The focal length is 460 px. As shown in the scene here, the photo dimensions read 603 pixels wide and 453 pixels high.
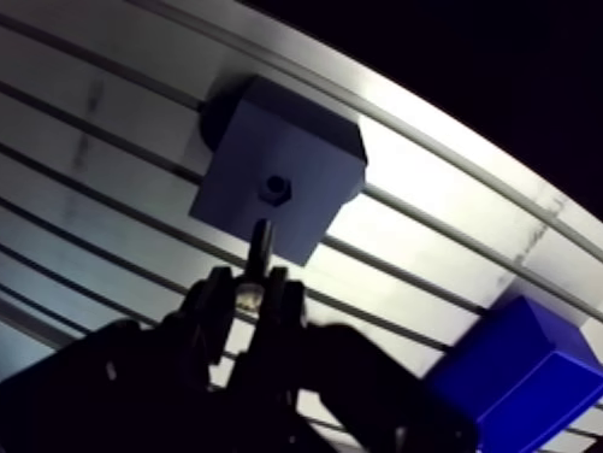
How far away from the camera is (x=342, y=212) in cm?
33.2

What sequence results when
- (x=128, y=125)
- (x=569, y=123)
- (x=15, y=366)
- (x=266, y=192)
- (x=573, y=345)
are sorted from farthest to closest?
1. (x=569, y=123)
2. (x=15, y=366)
3. (x=573, y=345)
4. (x=128, y=125)
5. (x=266, y=192)

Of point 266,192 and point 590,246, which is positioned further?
point 590,246

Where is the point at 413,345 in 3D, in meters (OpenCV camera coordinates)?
(0.099, 0.106, 0.394)

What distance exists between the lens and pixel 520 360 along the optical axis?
321 millimetres

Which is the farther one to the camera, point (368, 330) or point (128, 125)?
point (368, 330)

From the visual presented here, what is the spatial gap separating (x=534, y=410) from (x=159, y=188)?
1.286ft

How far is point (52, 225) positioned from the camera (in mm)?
354

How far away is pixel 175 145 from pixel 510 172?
0.24 meters

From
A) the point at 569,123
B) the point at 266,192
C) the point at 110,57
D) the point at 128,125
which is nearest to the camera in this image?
the point at 266,192

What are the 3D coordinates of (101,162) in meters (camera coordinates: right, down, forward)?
(-0.149, -0.048, 0.319)

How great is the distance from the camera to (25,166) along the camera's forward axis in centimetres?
32.3

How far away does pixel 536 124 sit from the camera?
109.7 centimetres

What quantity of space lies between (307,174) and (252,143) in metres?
0.03

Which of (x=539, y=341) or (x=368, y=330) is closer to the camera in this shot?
(x=539, y=341)

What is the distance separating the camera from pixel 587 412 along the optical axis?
17.63 inches

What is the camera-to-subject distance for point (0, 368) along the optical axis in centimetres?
42.8

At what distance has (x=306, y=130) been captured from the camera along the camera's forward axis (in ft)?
0.77

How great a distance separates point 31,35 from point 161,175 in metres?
0.15

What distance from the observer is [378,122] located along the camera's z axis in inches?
11.77

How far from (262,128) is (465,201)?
168 mm

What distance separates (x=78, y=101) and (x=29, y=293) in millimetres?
203

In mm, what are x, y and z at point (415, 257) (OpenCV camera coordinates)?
(88, 23, 347)
